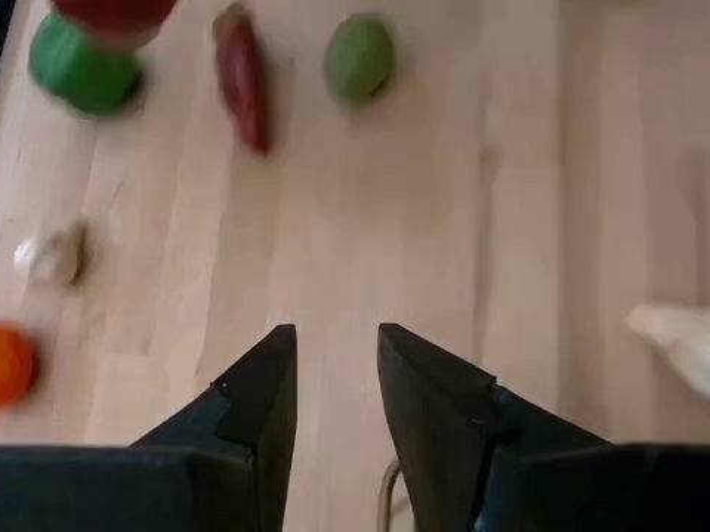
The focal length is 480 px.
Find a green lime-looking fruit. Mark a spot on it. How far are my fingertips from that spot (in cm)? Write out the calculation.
Where the fingertips would meet: pixel (336, 354), depth ≈ 11.0 cm
Green lime-looking fruit: pixel (358, 56), depth ≈ 32.8 cm
Forward = object depth − fingertip depth = 32.8 − 11.0 = 21.8 cm
Right of the fingertips ≈ 3.6 cm
Down from the fingertips ≈ -16.6 cm
Total distance = √(forward² + right² + down²) = √(21.8² + 3.6² + (-16.6)²) = 27.6 cm
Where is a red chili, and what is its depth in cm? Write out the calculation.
Position in the image: (240, 67)
Edge pixels: (219, 81), (263, 77)
Size in the image = √((263 − 219)² + (81 − 77)²) = 44 px
Real size ≈ 3.5 cm
Distance = focal length × real size ÷ size in the image = 480 × 3.5 ÷ 44 = 38.2 cm
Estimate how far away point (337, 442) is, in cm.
31.3
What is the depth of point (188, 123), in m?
0.413
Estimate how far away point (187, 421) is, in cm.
6.5
